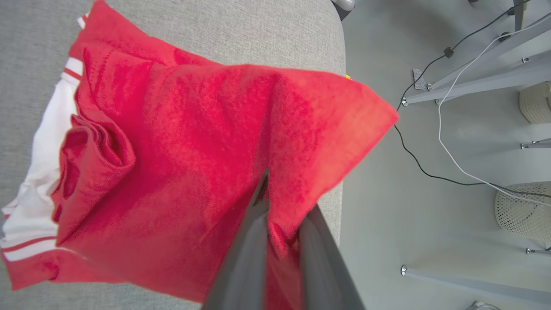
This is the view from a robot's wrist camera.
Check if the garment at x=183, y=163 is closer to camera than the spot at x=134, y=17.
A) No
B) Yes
B)
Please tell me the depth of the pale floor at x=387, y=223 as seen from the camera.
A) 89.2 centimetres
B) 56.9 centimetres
A)
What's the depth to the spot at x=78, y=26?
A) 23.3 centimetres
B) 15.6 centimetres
B)
